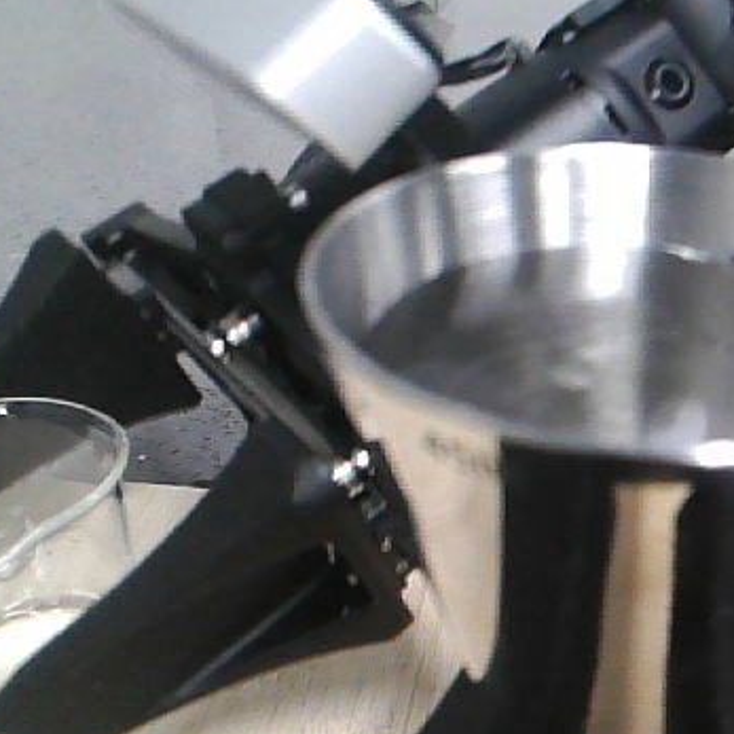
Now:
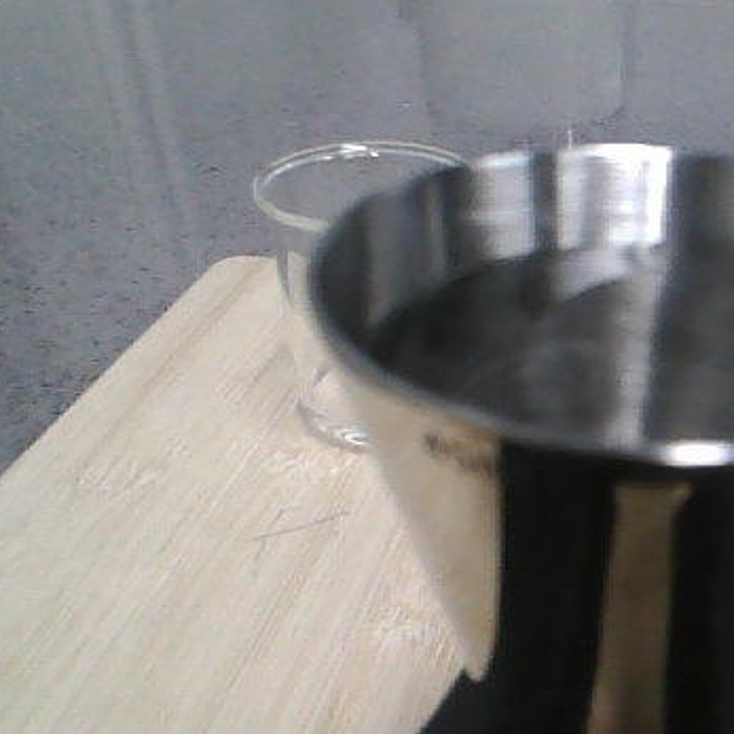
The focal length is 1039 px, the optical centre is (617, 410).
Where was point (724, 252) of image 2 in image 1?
moved
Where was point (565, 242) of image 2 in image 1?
moved
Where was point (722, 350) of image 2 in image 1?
moved
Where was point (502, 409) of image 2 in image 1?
moved
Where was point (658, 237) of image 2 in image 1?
moved
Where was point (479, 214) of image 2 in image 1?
moved
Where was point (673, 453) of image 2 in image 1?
moved
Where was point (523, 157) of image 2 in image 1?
moved
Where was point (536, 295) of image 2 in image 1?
moved
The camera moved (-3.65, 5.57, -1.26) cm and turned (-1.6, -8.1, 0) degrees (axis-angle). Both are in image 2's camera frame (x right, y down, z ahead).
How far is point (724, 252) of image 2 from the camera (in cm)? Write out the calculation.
Same point in image 1: it moved, so can't triangulate
Depth ~ 9.5 cm
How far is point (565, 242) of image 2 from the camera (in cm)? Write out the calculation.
Same point in image 1: it moved, so can't triangulate
Depth ~ 9.3 cm
